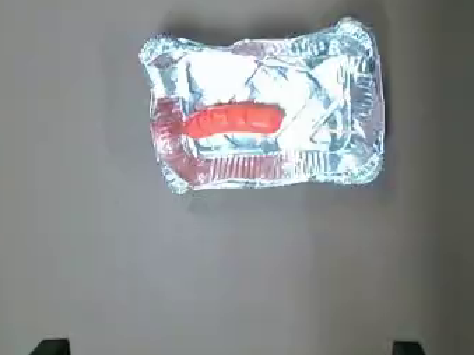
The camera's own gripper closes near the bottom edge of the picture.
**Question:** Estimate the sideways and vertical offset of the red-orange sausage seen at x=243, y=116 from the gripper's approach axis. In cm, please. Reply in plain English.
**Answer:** Go 1.9 cm to the left and 5.8 cm up.

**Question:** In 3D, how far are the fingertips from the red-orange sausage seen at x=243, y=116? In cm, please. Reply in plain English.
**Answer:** Distance from the fingertips to the red-orange sausage seen at x=243, y=116: 41.5 cm.

